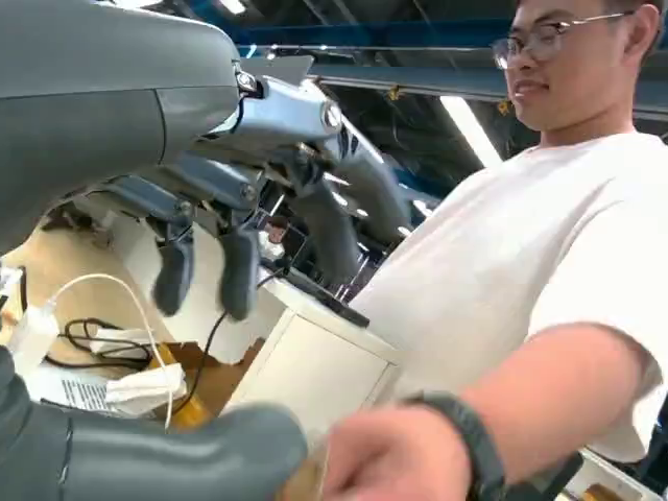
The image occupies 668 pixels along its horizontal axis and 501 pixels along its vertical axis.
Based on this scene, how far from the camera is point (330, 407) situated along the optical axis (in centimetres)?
55.0

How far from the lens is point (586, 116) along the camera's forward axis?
0.626 metres

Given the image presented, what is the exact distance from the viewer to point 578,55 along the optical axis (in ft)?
1.927

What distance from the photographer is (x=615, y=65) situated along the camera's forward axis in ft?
1.933

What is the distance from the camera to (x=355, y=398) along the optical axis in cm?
57.6

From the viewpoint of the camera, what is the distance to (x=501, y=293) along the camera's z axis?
0.561 metres

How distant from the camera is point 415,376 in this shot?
60.8cm
